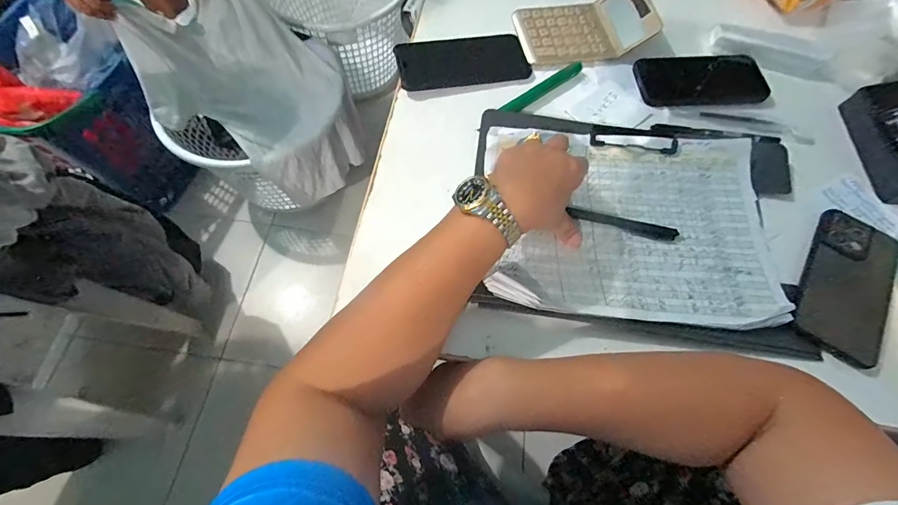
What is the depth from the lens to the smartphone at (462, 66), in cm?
50.0
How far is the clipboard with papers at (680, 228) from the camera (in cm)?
40.7
